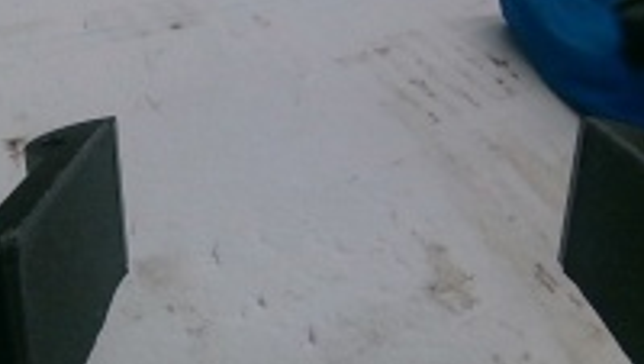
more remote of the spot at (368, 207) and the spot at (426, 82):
The spot at (426, 82)
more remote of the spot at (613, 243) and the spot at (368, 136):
The spot at (368, 136)
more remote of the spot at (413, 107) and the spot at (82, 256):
The spot at (413, 107)
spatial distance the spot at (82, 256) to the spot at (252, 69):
142 millimetres
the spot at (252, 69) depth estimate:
223 millimetres
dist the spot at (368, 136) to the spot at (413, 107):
27 millimetres
